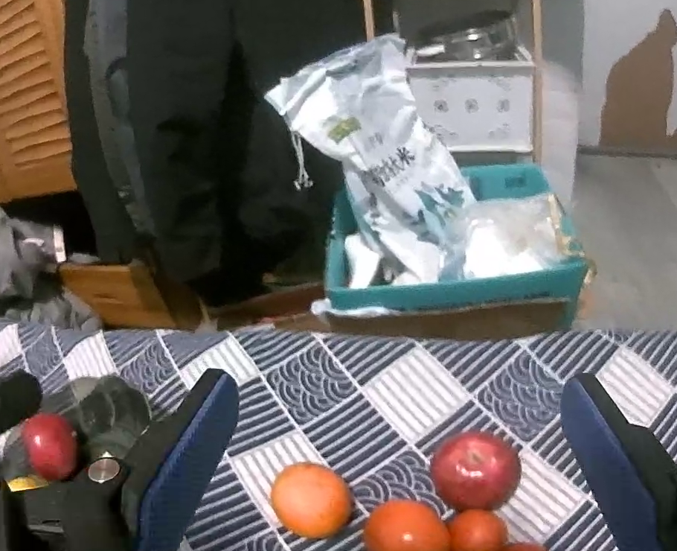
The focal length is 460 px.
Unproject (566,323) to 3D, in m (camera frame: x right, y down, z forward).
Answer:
(0.328, 0.073, 0.606)

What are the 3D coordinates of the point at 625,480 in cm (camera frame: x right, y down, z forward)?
(5.4, 4.1, 6.9)

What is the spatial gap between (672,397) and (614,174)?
4.206 ft

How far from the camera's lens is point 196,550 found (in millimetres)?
313

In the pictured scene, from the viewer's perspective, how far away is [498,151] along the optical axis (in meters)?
0.762

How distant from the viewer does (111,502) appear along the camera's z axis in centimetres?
7.0

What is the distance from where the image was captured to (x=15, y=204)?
0.959m

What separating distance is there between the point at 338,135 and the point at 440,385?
1.109 feet

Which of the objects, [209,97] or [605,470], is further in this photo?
[209,97]

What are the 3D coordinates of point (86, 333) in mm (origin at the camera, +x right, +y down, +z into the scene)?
(-347, 81, 559)

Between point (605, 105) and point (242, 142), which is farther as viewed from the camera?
point (605, 105)

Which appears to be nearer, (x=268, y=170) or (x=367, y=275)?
(x=367, y=275)

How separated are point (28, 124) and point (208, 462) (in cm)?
98.8

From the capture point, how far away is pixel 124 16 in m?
0.542

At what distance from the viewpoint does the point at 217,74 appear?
1.936 ft

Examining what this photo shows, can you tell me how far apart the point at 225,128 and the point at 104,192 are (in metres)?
0.261

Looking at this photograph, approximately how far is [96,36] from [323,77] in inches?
14.70

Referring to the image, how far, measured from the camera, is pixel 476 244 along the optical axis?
1.988 ft

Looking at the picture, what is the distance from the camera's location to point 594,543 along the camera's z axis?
0.281 m

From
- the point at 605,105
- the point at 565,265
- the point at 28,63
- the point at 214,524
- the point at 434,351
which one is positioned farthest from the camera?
the point at 605,105

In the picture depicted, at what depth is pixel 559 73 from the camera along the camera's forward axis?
93.5 cm

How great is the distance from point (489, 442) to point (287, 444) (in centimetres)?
18.3

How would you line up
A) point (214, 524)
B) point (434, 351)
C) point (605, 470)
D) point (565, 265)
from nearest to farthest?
point (605, 470)
point (214, 524)
point (434, 351)
point (565, 265)
